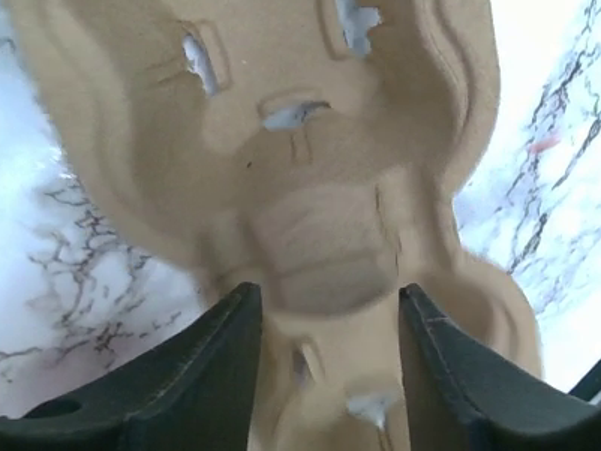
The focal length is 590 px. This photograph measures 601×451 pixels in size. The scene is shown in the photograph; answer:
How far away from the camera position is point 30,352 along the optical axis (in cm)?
22.0

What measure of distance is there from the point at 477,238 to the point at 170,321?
11.7cm

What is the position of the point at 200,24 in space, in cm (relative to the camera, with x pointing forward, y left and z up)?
(17.0, 2.8, 5.7)

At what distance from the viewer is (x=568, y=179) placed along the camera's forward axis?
0.206 m

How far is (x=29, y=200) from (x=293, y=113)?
3.52 inches

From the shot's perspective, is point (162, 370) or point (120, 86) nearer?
point (162, 370)

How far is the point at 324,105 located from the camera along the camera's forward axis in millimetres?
179

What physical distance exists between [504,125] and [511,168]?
1.7 centimetres

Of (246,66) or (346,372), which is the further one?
(246,66)

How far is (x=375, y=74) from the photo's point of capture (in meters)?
0.172

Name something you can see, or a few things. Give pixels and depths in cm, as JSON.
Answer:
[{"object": "brown pulp carrier", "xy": [275, 81], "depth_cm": 17.8}]

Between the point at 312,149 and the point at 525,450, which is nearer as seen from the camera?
the point at 525,450

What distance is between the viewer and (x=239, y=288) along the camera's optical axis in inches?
5.51

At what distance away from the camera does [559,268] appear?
22.3 centimetres

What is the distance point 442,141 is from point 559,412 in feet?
0.297

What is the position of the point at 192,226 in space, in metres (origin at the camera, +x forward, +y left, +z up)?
(0.151, 0.027, 0.000)

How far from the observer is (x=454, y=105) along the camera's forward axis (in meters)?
0.143

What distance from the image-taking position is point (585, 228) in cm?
21.6
